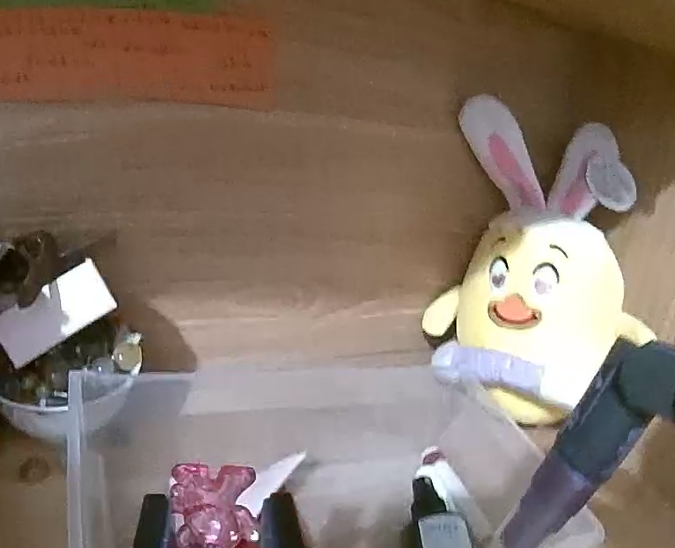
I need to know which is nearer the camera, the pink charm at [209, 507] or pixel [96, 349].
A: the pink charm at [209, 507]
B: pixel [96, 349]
A
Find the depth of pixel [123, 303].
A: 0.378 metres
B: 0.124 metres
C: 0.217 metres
A
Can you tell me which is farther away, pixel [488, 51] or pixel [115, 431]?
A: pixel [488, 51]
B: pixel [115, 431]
A
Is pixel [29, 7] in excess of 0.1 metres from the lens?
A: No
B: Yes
B
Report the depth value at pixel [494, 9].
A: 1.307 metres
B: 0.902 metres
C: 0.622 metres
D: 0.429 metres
D
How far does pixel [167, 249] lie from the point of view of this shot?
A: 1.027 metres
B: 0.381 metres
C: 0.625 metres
B
